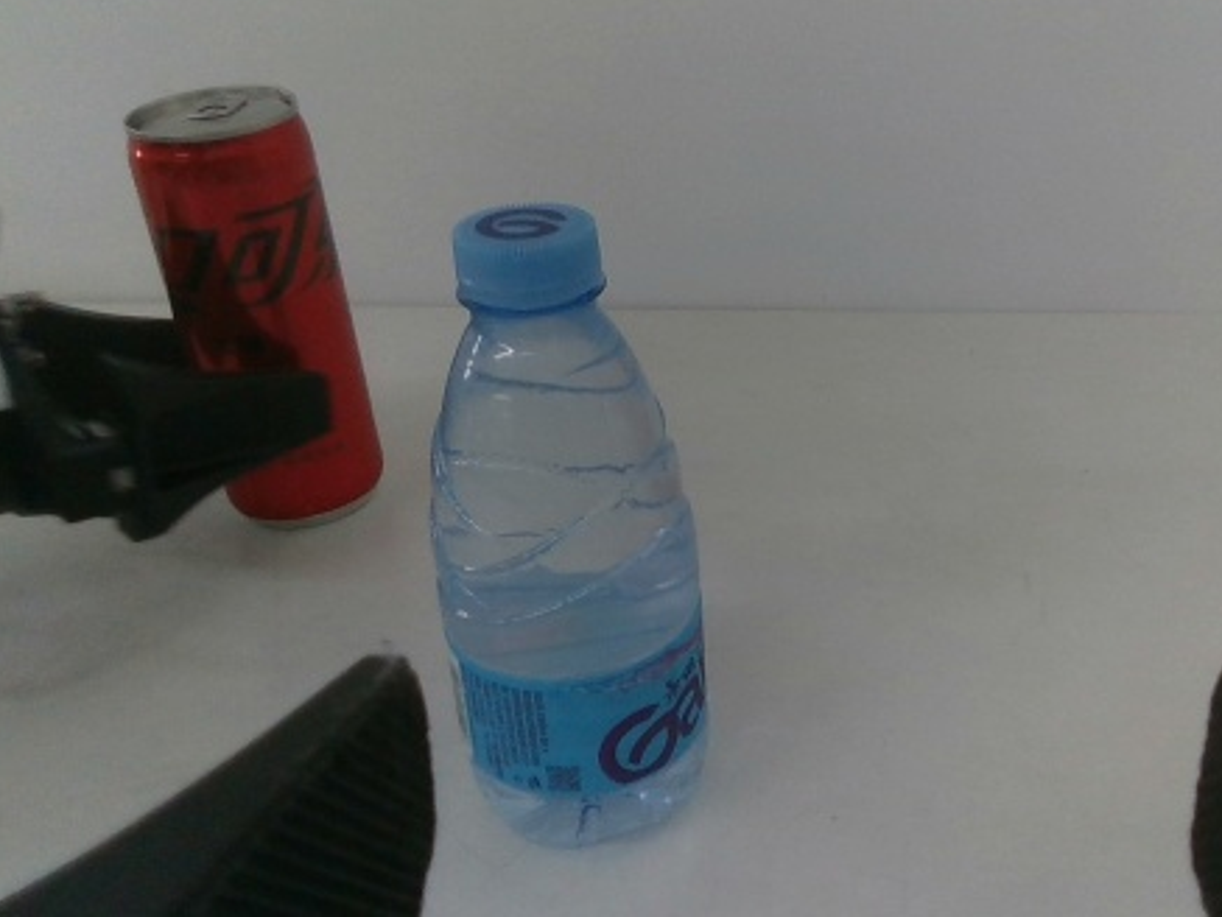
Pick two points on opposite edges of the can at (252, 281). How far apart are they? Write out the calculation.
Physical size ≈ 15.6 cm
Endpoints: (205, 91), (312, 519)
Size in pixels = √((312 − 205)² + (519 − 91)²) = 441 px
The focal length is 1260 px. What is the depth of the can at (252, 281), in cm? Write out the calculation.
Depth = focal length × physical size / size in pixels = 1260 × 15.6 / 441 = 44.6 cm
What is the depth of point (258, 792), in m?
0.09
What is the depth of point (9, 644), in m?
0.41
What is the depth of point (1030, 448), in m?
0.52
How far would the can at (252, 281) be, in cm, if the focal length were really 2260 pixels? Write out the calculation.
Depth = focal length × physical size / size in pixels = 2260 × 15.6 / 441 = 79.9 cm
